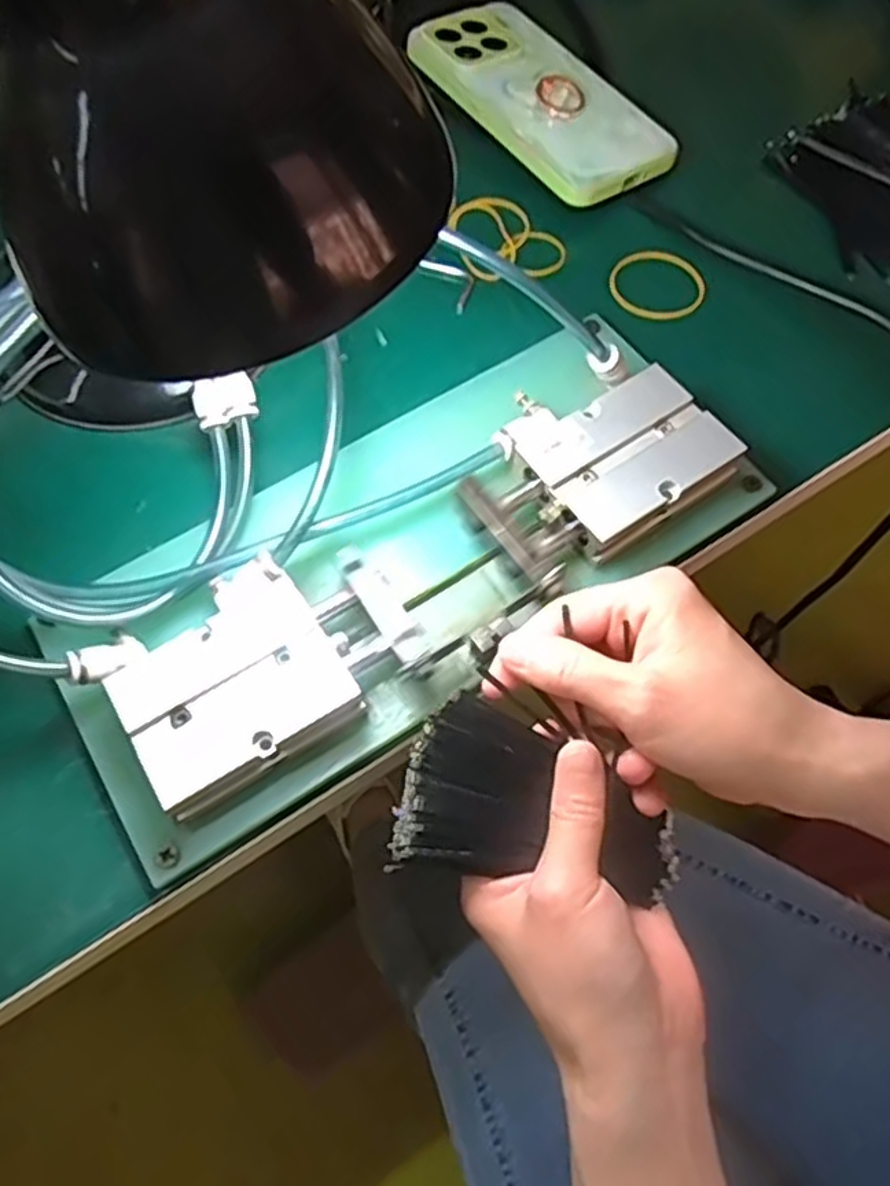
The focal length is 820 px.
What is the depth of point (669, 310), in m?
0.400
